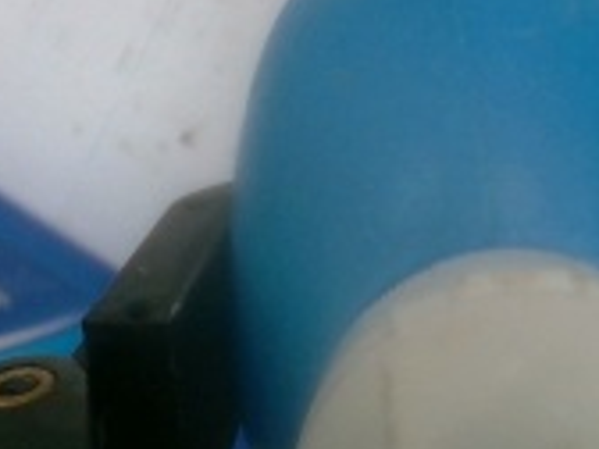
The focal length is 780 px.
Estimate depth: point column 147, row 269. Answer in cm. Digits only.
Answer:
8.5
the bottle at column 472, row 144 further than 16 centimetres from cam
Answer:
No.
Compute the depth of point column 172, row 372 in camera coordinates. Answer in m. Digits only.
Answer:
0.076
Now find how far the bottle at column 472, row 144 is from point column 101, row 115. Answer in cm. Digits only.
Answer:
35.0
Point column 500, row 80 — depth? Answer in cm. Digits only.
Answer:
8.0
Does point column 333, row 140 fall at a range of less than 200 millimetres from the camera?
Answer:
Yes.
